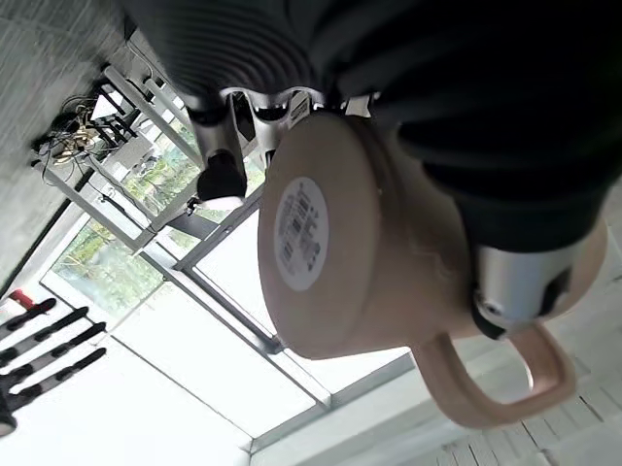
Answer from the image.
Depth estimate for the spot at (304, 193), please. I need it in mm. 95 mm
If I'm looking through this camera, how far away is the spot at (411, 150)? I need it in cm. 6.4 cm
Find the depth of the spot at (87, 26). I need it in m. 1.092 m
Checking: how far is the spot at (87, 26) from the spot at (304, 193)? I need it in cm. 151.8 cm
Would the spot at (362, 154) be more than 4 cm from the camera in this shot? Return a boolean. true
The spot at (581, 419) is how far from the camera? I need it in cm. 190.7 cm
